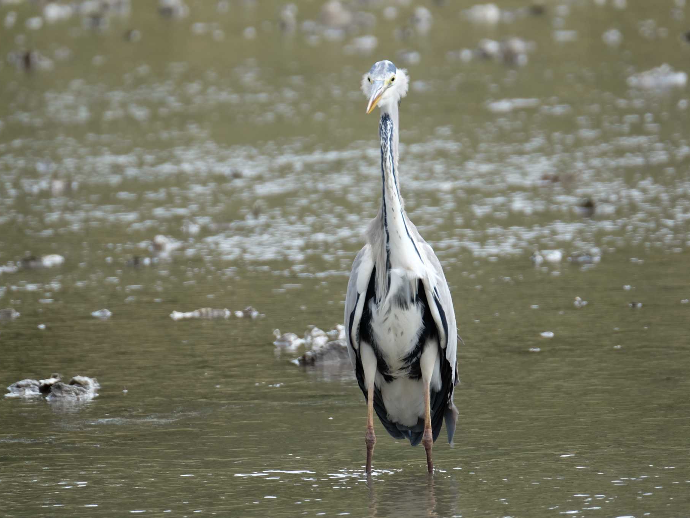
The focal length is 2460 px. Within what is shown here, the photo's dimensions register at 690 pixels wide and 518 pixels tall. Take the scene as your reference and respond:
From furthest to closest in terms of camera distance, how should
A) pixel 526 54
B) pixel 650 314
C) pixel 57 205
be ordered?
pixel 526 54, pixel 57 205, pixel 650 314

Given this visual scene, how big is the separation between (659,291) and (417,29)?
40.0 m

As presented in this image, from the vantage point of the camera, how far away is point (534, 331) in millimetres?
18109

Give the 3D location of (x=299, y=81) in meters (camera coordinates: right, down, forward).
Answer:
(-0.83, -3.26, 45.25)

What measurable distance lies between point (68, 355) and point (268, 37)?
41581 millimetres

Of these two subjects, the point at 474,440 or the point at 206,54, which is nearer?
the point at 474,440

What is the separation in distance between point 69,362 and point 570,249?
6.51 m

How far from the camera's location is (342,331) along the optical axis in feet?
59.6

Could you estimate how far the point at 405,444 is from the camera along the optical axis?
14812 millimetres

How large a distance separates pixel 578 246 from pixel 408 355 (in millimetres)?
10095

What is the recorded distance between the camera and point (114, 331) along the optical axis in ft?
63.0

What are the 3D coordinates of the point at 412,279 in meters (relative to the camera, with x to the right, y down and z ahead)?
(0.35, 0.11, 12.68)

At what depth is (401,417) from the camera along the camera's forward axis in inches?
539

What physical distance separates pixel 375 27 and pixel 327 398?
4619 centimetres

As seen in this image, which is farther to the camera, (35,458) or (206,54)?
(206,54)

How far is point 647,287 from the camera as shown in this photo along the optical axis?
19.9 metres

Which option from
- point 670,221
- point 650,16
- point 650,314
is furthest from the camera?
point 650,16

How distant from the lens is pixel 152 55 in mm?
54253

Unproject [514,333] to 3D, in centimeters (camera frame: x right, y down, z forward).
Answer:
(124, 55, 1806)

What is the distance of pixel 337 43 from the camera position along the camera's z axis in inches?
2211

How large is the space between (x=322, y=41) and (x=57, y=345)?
129 feet

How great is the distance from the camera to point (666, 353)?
54.7 ft

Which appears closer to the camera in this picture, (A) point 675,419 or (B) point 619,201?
(A) point 675,419
